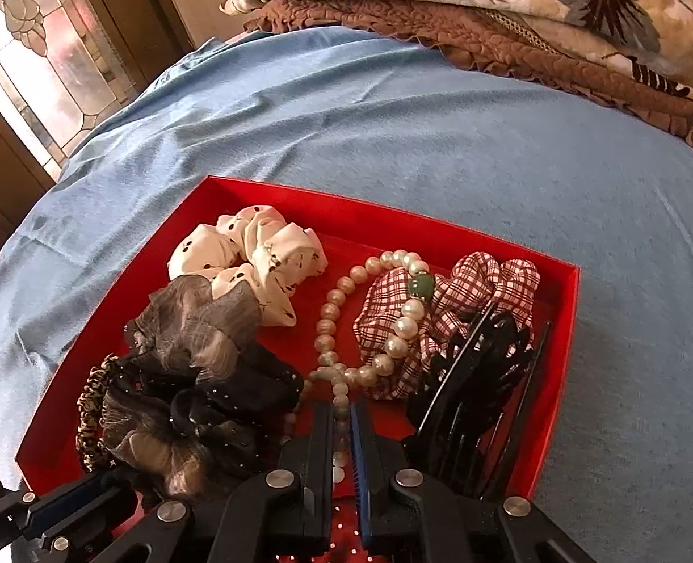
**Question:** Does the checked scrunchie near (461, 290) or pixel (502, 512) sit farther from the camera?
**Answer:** The checked scrunchie near (461, 290).

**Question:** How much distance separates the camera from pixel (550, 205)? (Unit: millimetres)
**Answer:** ~209 mm.

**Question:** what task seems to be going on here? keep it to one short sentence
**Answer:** a gripper seems to be picking up or placing a string of beads among hair accessories in a red box.

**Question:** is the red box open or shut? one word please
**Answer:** open

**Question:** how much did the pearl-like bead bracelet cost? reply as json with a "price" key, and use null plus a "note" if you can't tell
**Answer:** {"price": null, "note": "can't tell the price from the photo"}

